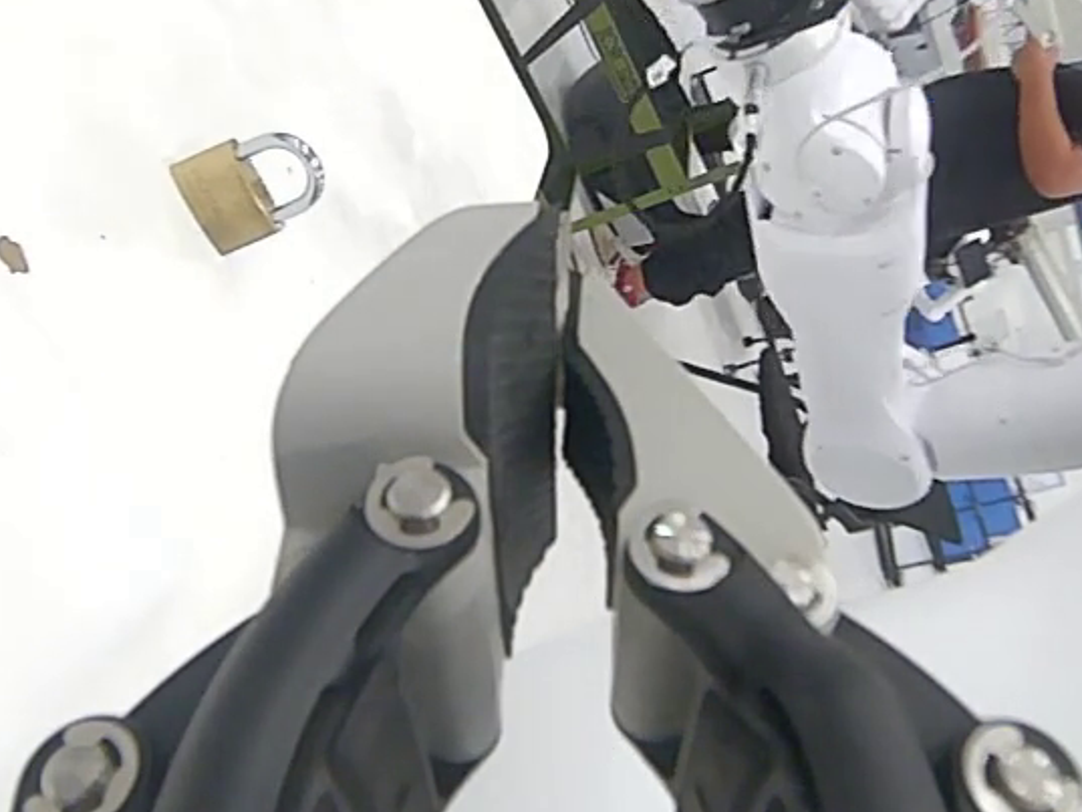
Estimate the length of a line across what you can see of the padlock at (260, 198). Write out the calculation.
Physical span ≈ 4.3 cm
Opposite edges: (232, 139), (276, 232)
Span in pixels = √((276 − 232)² + (232 − 139)²) = 103 px
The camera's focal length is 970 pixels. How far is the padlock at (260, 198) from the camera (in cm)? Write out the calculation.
Depth = focal length × physical span / span in pixels = 970 × 4.3 / 103 = 40.5 cm
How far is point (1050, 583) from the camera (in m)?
0.439
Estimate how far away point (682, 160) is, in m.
2.148
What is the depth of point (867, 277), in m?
0.628
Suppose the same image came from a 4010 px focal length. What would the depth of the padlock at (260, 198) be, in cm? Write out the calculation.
Depth = focal length × physical span / span in pixels = 4010 × 4.3 / 103 = 167.4 cm
